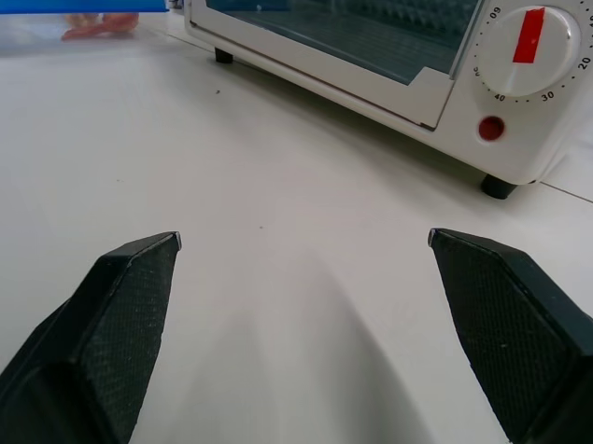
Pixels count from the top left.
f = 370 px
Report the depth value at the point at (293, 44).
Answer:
It's about 10.7 inches away.
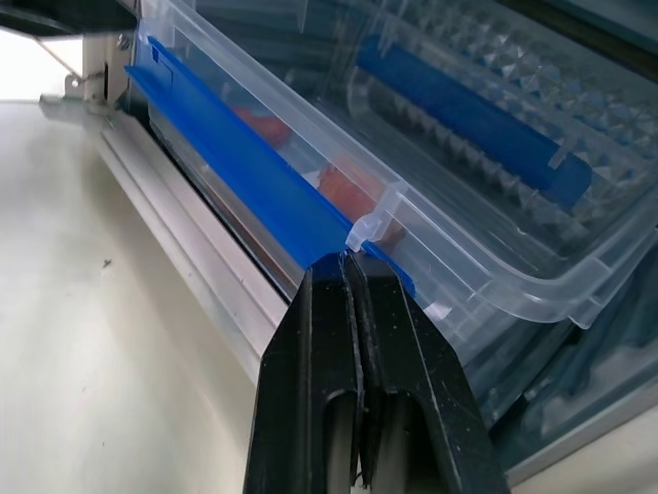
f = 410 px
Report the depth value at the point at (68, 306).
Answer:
It's about 7.1 inches away.
